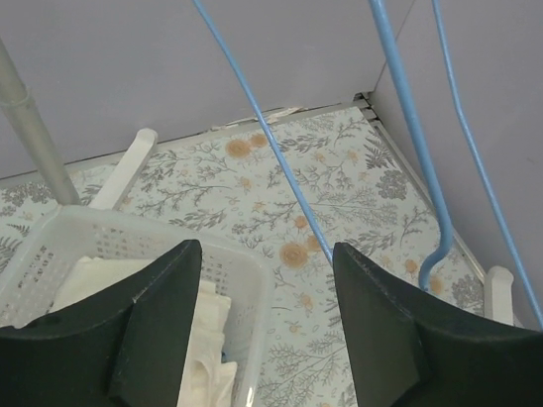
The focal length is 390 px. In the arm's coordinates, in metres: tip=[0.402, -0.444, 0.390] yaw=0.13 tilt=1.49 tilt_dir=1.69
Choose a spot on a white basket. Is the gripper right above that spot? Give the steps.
White basket: pixel (71, 234)
Going straight down, the gripper lands at: (218, 382)
Error right in the image ~ -0.178 m
Error up in the image ~ 0.148 m
Image right, in the arm's axes = (cos(yaw), sin(yaw)) = (cos(0.13), sin(0.13)) = (0.992, 0.130)
Image up, in the arm's axes = (-sin(yaw), cos(yaw)) = (-0.130, 0.992)
Move = error right * image right + error up * image up = -0.178 * (0.992, 0.130) + 0.148 * (-0.130, 0.992) = (-0.196, 0.124) m
New position = tip + move = (0.402, -0.444) + (-0.196, 0.124) = (0.206, -0.320) m
Distance to move = sqrt((-0.196)**2 + 0.124**2) = 0.232 m
Lined up (within 0.02 m)? 0.232 >= 0.02, so no
